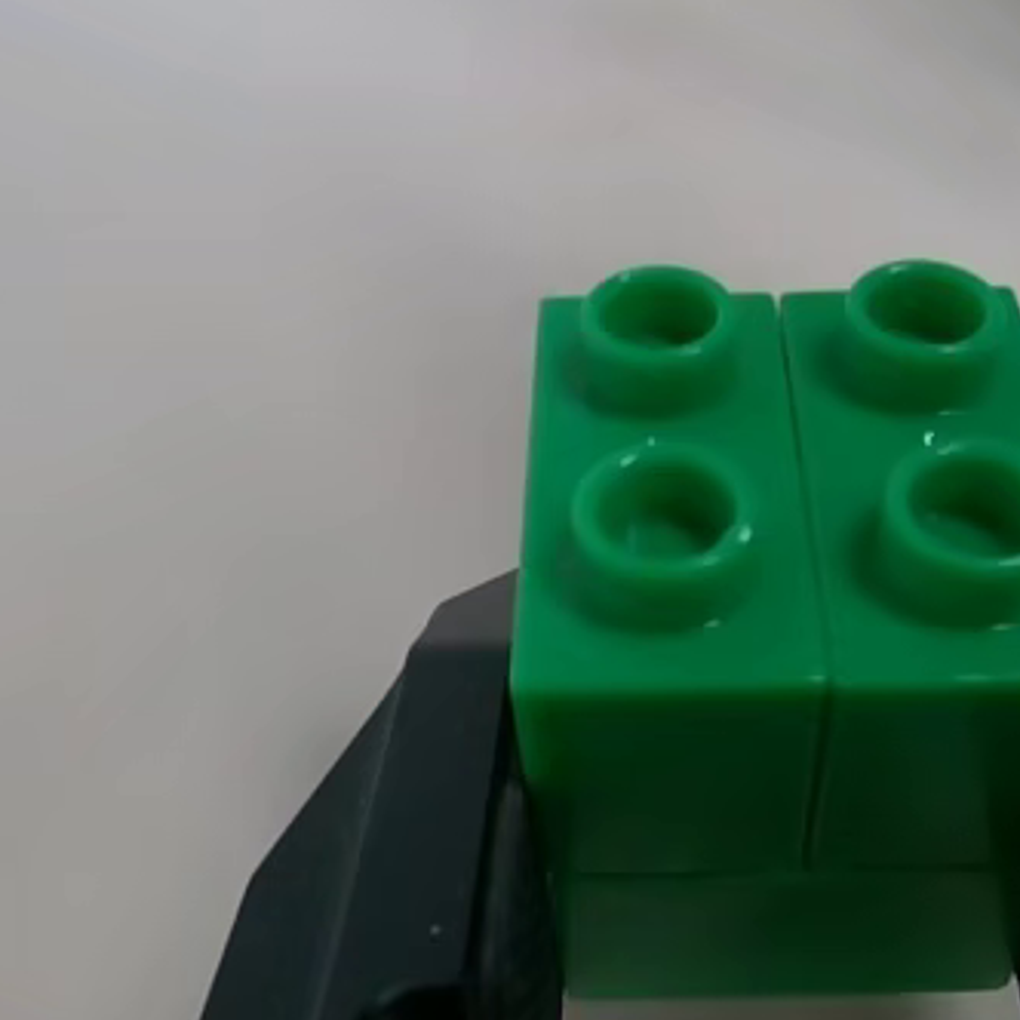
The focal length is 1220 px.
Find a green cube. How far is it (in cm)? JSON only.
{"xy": [818, 585], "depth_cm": 6.9}
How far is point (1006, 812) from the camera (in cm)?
7.1
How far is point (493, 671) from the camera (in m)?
0.076
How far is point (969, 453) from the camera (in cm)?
7.1
